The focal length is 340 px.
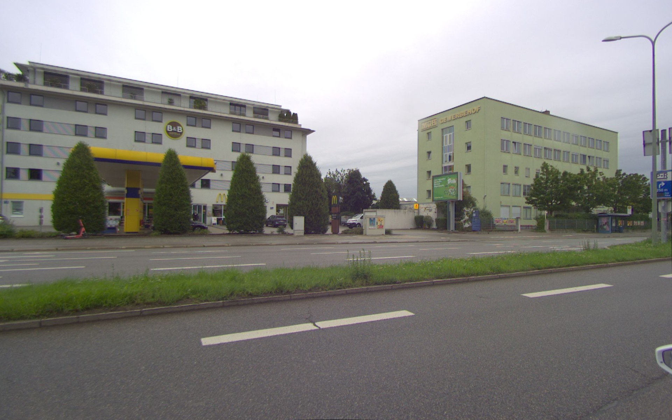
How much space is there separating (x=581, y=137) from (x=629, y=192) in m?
18.0

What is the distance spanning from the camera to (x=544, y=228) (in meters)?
42.0

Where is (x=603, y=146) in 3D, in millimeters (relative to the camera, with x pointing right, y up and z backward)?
(53559, 12835, -69633)

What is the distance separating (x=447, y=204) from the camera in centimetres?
3595

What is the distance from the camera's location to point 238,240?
1927 cm

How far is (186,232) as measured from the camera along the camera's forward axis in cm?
2242

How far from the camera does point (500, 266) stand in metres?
8.72

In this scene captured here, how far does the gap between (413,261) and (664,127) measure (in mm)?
19967

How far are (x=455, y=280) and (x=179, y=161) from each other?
21.2 m

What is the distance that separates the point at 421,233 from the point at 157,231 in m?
19.7

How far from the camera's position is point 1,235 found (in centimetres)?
1798

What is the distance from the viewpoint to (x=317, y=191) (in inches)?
1075

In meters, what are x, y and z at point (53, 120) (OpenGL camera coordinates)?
(-33.28, 10.30, -40.16)

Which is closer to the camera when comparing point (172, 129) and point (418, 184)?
point (172, 129)

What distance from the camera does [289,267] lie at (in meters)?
7.42

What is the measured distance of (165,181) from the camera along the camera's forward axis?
73.1 feet

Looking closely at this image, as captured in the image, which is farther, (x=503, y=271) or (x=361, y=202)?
(x=361, y=202)

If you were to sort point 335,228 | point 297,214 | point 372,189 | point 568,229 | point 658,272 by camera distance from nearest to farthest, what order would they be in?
1. point 658,272
2. point 297,214
3. point 335,228
4. point 568,229
5. point 372,189

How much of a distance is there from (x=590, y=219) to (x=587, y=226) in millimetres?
1801

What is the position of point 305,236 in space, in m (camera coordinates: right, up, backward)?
(-2.26, -1.54, -23.22)

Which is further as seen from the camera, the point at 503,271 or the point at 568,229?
the point at 568,229

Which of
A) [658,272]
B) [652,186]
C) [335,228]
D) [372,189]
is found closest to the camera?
[658,272]

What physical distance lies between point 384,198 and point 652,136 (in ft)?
97.2
